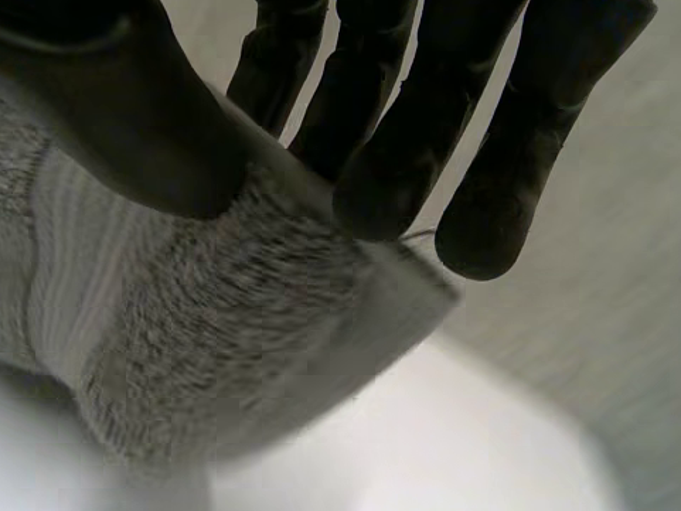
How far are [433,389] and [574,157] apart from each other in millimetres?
294

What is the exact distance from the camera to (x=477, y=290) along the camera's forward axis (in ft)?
2.156

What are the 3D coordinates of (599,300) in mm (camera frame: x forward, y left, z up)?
(628, -283, -50)

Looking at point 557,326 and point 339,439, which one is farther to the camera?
point 557,326

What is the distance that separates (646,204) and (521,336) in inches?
7.47

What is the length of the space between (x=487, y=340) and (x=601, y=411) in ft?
0.490

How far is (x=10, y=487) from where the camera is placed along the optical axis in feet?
0.688

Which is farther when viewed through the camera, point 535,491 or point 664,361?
point 664,361

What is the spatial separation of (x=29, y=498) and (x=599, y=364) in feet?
1.967

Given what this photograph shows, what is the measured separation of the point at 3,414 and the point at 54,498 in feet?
0.151

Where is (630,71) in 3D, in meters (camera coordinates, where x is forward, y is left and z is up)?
(0.581, -0.288, 0.183)

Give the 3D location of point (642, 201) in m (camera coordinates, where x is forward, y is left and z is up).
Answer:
(0.600, -0.312, 0.055)

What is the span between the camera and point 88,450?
0.244 meters

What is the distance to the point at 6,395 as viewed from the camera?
9.48 inches

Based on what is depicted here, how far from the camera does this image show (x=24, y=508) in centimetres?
20.7

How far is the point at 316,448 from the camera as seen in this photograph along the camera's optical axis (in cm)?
34.3

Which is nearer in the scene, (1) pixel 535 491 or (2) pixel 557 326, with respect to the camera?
(1) pixel 535 491

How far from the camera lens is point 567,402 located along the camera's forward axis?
0.657 meters

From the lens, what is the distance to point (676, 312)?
61.3 cm

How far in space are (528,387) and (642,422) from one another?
0.426 feet

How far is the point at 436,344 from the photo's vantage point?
1.929ft
